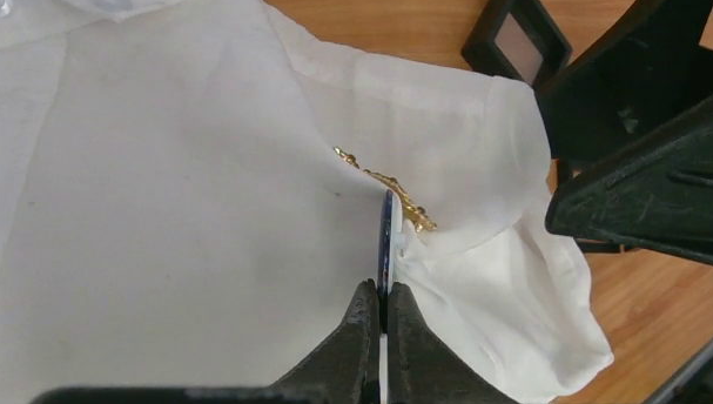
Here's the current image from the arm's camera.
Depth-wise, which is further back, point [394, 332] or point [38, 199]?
point [38, 199]
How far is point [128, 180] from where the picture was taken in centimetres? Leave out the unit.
19.7
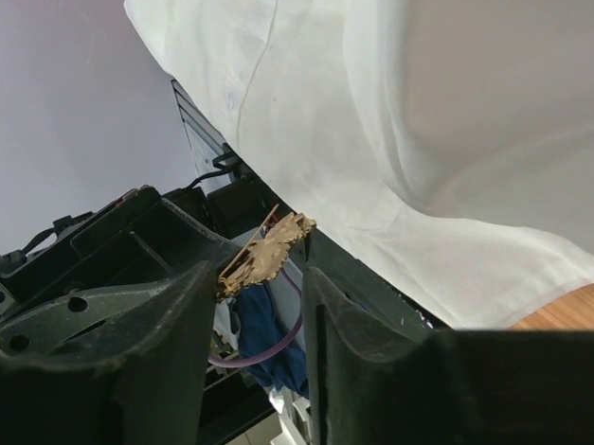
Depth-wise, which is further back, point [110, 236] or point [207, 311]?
point [110, 236]
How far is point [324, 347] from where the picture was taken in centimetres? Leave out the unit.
8.4
